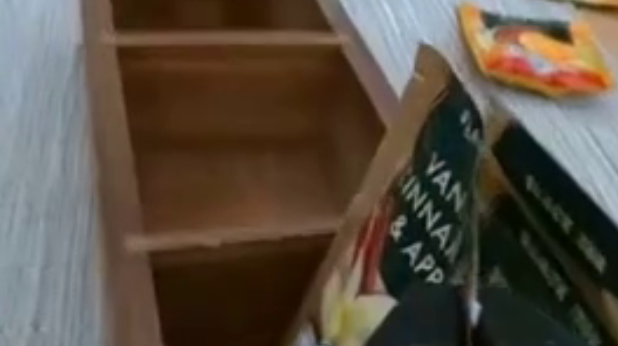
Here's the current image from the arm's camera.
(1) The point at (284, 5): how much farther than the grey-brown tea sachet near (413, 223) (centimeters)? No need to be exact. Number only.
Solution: 14
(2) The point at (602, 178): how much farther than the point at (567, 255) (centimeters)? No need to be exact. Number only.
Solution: 15
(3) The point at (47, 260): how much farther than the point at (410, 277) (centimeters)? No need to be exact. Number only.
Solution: 8
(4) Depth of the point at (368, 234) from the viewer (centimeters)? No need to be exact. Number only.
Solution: 14
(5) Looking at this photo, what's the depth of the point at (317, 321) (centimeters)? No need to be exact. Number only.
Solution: 15
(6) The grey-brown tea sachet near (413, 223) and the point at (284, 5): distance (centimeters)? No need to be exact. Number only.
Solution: 16
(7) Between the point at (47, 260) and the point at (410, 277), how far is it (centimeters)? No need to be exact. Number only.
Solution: 12
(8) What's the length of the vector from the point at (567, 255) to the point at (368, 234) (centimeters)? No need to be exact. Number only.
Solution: 4
